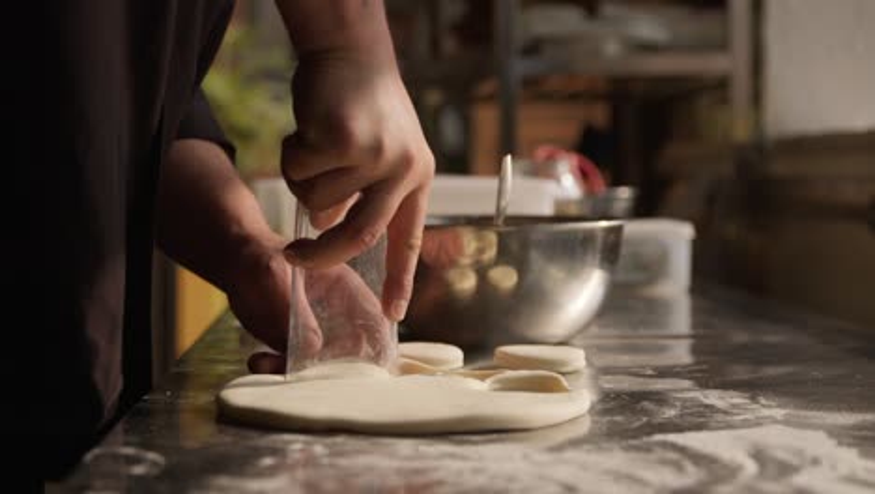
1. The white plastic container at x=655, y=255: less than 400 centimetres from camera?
yes
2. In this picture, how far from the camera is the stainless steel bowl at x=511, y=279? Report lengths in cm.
155.3 centimetres, roughly.
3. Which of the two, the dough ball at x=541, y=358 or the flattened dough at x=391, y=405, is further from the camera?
The dough ball sits farther back.
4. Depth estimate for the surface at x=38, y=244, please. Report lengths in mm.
1264 millimetres, roughly.
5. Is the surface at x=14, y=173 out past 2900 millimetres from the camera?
no
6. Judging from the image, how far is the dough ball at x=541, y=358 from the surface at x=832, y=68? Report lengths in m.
They're about 1.806 metres apart.
